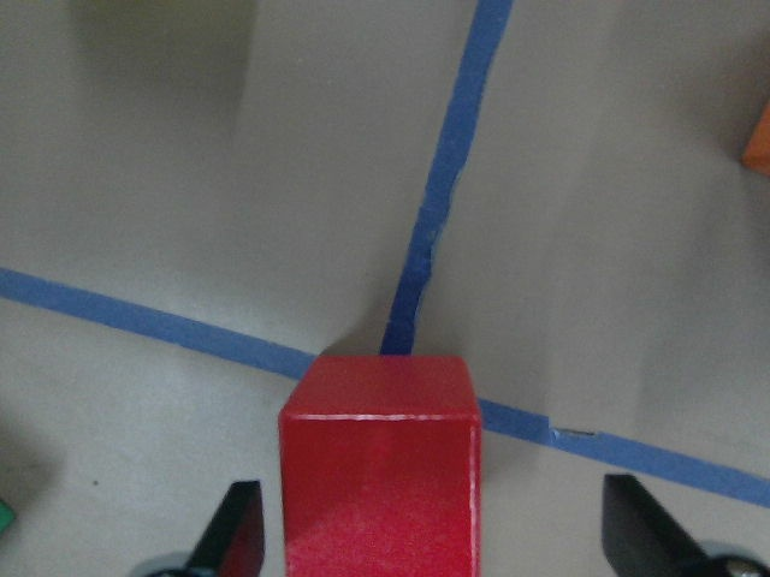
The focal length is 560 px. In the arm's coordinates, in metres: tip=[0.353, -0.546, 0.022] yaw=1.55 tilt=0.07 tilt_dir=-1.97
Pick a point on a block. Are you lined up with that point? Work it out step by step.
Block: pixel (445, 541)
Where the gripper would land: (428, 489)
Error right in the image ≈ 0.004 m
Error up in the image ≈ -0.003 m
Image right, in the arm's axes = (cos(yaw), sin(yaw)) = (cos(1.55), sin(1.55)) = (0.021, 1.000)
Image up, in the arm's axes = (-sin(yaw), cos(yaw)) = (-1.000, 0.021)
Move = error right * image right + error up * image up = 0.004 * (0.021, 1.000) + (-0.003) * (-1.000, 0.021) = (0.003, 0.004) m
Target = tip + move = (0.353, -0.546) + (0.003, 0.004) = (0.356, -0.542) m
Distance to move = sqrt(0.003^2 + 0.004^2) = 0.005 m
Lined up (within 0.02 m)? 0.005 < 0.02, so yes
